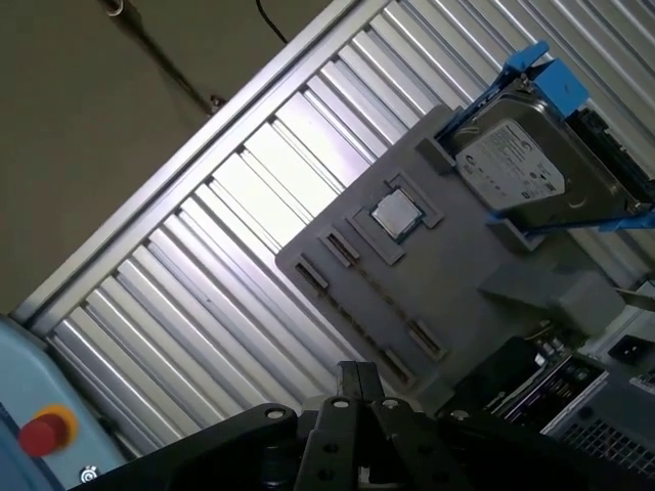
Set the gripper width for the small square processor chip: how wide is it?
about 0.035 meters
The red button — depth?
about 0.304 meters
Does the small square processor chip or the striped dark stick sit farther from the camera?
the small square processor chip
